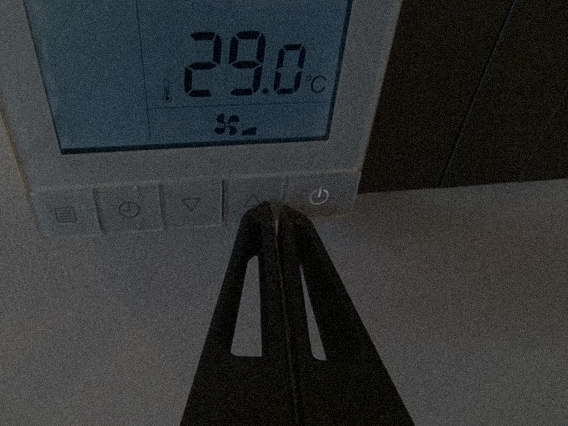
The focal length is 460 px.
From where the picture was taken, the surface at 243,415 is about 7cm away.
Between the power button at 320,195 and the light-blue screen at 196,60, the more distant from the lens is the power button.
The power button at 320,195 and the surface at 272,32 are 5cm apart.
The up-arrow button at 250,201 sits 12cm from the camera.
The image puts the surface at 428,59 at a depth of 12cm.
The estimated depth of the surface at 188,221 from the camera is 12cm.
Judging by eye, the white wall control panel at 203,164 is 12cm from the camera.
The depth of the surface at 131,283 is 15cm.
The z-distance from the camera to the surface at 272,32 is 10cm.
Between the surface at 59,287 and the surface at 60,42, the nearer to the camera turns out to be the surface at 60,42.
